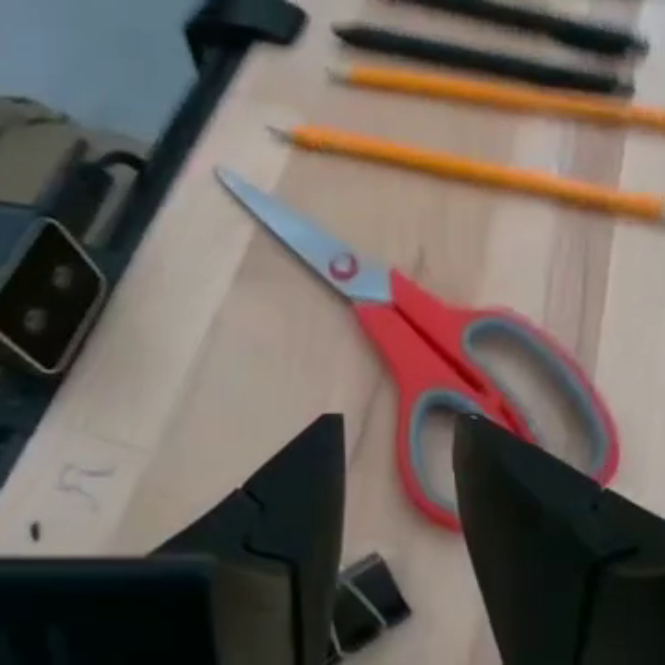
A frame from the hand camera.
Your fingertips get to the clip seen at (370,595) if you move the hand zero centimetres to the left, eight centimetres down and four centimetres forward.
